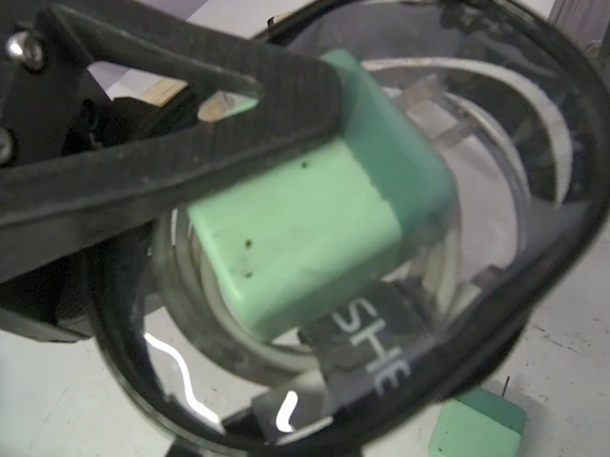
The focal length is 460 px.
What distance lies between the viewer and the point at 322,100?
84mm

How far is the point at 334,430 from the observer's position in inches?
2.87

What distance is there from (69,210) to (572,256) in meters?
0.08

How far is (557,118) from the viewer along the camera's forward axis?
91 mm

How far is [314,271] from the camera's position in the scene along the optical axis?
0.08 meters

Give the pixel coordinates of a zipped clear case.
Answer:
(494, 138)

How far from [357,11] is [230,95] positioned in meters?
0.04

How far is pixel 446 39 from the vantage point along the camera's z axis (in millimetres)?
102

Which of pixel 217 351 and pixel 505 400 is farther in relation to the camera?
pixel 505 400

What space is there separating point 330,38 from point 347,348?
0.07 meters

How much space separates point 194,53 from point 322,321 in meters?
0.05

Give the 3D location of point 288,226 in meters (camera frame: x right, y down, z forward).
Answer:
(-0.003, -0.001, 0.081)

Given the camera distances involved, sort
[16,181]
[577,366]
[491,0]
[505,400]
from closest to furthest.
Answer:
[16,181] → [491,0] → [505,400] → [577,366]

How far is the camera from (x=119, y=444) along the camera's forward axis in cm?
33.9

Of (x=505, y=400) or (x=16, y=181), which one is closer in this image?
(x=16, y=181)

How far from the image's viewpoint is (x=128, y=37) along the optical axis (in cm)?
8.7

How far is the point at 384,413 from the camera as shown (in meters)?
0.07

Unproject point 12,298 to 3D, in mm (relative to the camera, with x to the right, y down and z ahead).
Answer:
(-64, 14, 94)
